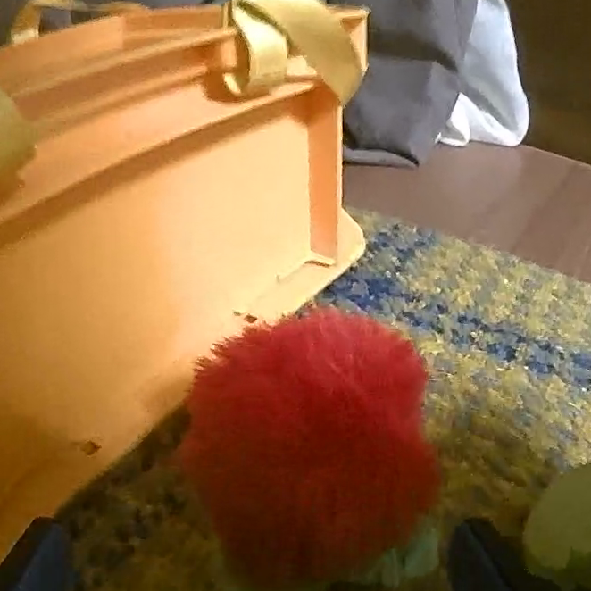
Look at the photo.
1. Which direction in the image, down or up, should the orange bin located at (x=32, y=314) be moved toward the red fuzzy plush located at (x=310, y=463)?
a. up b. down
b
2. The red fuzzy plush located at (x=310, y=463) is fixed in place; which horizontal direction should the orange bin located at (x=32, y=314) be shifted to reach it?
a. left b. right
b
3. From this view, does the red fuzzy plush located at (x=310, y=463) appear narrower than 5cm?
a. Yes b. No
b
